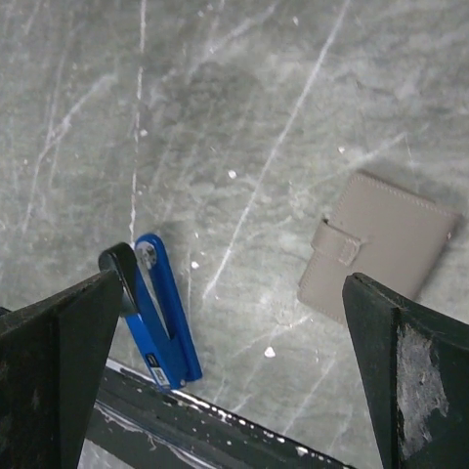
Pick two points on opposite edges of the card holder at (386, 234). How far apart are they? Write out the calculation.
True size: about 8.0 cm
Opposite edges: (317, 225), (423, 280)
Size in the image = sqrt((423 - 317)^2 + (280 - 225)^2) = 119 px
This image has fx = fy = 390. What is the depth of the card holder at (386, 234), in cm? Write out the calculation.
Distance from the camera = focal length * true size / size in the image = 390 * 8.0 / 119 = 26.2 cm
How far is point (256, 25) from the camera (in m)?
0.31
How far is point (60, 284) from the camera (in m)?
0.48
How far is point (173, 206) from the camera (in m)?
0.38
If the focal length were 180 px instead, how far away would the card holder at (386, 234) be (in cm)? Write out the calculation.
Distance from the camera = focal length * true size / size in the image = 180 * 8.0 / 119 = 12.1 cm
